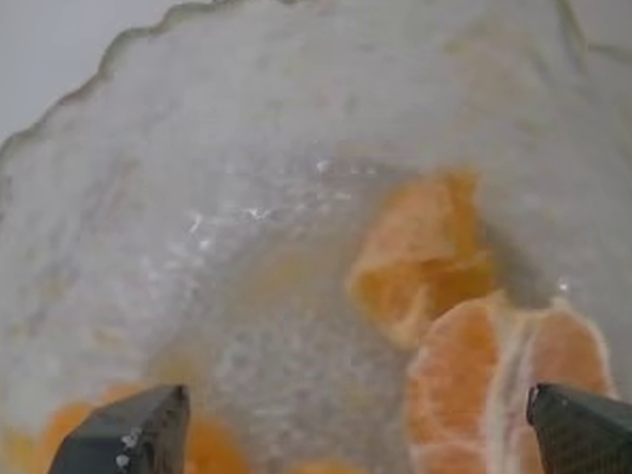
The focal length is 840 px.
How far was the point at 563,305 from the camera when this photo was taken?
0.699 feet

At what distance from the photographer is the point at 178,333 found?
9.10 inches

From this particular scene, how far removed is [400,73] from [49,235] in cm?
10.8

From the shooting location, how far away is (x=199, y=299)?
23.3cm

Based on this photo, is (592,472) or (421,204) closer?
(592,472)

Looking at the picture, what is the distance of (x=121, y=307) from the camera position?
23.4 cm

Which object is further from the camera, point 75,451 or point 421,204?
point 421,204

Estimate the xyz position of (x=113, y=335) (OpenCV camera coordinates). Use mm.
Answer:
(-57, 27, 232)

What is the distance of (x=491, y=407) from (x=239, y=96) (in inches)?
4.46

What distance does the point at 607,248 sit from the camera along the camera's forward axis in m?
0.215

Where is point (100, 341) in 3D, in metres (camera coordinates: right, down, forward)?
(-0.061, 0.029, 0.232)

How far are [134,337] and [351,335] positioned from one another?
0.199 ft

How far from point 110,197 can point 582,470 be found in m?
0.177

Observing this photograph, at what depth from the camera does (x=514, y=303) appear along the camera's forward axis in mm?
215

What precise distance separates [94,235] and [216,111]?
49 millimetres

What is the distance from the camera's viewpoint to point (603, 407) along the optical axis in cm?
8.8

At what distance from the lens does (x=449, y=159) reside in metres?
0.230

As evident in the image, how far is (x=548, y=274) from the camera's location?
21.6 centimetres

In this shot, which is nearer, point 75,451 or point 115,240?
point 75,451

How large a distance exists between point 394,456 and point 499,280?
52 millimetres

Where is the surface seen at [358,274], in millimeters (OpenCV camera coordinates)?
(11, 10, 223)
